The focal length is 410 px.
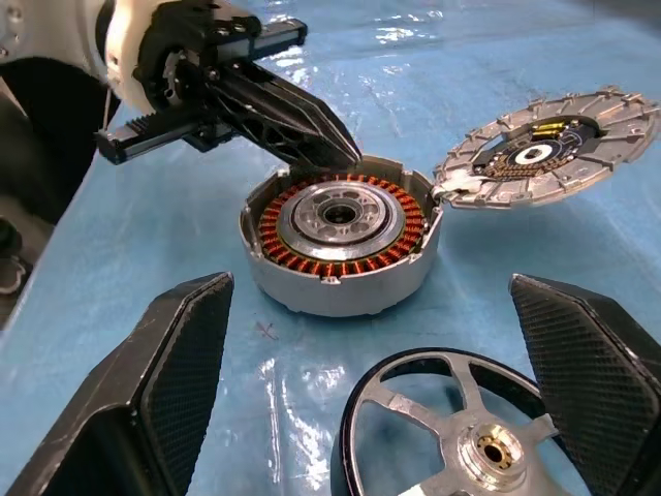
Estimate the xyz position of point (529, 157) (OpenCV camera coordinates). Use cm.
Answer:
(9.3, -4.3, 18.5)

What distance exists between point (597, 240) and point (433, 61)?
277mm

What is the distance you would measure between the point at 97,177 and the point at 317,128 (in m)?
0.208

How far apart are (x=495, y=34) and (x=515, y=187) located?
15.03 inches

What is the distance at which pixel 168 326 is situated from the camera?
6.9 cm

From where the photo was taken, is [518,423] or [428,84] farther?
[428,84]

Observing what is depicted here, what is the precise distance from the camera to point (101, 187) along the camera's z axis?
284 millimetres

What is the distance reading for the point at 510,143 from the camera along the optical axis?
0.671ft

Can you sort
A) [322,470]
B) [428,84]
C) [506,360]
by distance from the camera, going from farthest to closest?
[428,84] > [506,360] > [322,470]

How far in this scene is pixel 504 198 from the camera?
163 mm

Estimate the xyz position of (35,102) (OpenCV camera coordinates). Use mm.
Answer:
(-545, -280, 747)

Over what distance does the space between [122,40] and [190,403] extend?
164 mm

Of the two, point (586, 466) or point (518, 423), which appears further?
point (518, 423)

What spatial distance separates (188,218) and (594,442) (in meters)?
0.228

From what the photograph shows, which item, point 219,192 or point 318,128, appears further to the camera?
point 219,192

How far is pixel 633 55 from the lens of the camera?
0.385m

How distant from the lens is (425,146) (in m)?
0.290

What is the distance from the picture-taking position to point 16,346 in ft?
0.619

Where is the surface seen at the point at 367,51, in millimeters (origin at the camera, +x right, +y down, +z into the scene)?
(45, -221, 444)

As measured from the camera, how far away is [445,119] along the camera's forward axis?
0.319 metres

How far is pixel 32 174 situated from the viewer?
2.698 feet

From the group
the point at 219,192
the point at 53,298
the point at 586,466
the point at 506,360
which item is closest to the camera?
the point at 586,466
